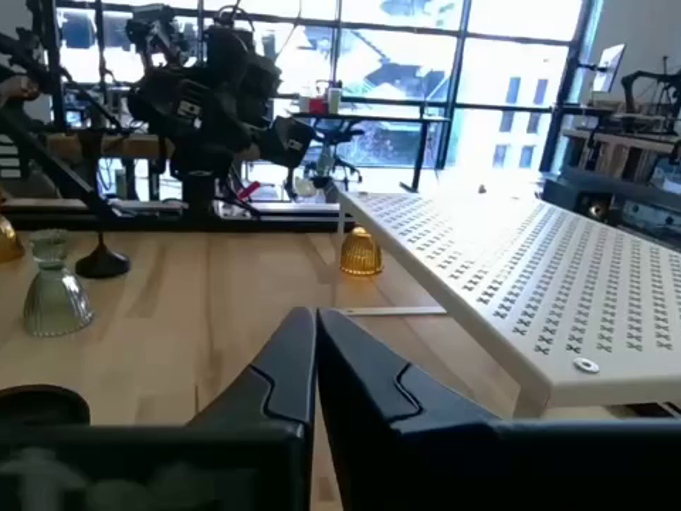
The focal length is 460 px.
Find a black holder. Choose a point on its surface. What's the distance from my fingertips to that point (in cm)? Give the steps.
Where the fingertips would meet: pixel (325, 331), depth ~ 10.9 cm
Black holder: pixel (104, 264), depth ~ 58.0 cm
Forward = object depth - fingertip depth = 58.0 - 10.9 = 47.1 cm
Right of the fingertips ~ -23.2 cm
Down from the fingertips ~ -0.4 cm
Total distance = sqrt(forward**2 + right**2 + down**2) = sqrt(47.1**2 + (-23.2)**2 + (-0.4)**2) = 52.5 cm
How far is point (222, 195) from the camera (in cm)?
76.8
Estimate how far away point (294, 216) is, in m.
0.823
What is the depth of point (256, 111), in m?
0.597
